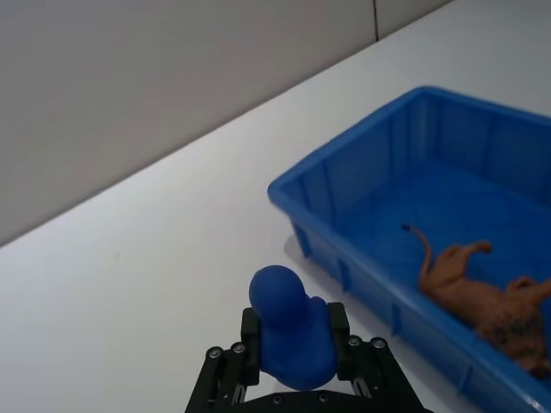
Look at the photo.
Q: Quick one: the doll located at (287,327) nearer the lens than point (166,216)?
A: yes
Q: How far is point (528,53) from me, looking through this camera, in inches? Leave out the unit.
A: 15.9
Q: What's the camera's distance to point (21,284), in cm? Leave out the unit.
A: 30.7
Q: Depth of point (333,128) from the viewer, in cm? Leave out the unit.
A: 37.0
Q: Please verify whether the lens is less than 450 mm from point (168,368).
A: yes
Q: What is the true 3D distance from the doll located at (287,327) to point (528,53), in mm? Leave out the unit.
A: 440
